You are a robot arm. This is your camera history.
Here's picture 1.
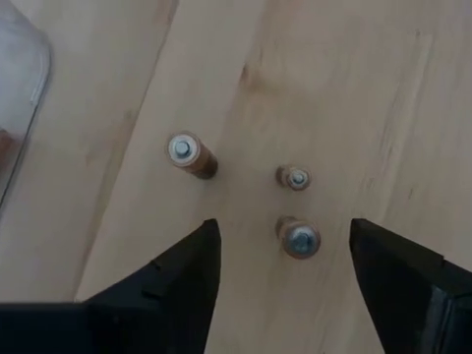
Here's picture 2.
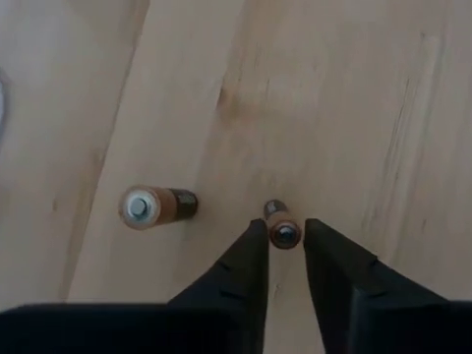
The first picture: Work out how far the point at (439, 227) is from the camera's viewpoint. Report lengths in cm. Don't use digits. Fifteen centimetres
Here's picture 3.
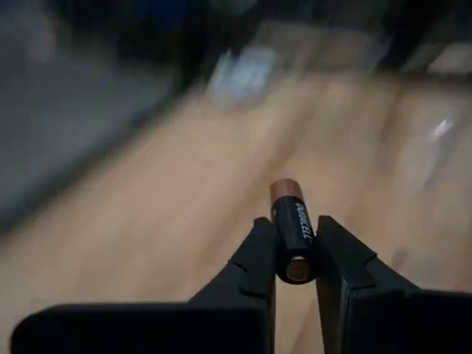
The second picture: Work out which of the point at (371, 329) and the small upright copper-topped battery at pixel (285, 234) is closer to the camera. The point at (371, 329)
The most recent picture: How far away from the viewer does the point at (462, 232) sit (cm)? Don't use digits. Thirty-five centimetres
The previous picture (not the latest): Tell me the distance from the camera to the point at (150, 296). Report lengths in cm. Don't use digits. Fifteen centimetres
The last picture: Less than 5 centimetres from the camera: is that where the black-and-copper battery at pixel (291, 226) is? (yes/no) No
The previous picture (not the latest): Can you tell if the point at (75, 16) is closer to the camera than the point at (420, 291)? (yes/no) No
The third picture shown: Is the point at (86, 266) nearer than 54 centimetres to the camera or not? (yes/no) Yes
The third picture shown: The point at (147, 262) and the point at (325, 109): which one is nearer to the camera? The point at (147, 262)
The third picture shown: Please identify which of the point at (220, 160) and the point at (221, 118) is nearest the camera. The point at (220, 160)
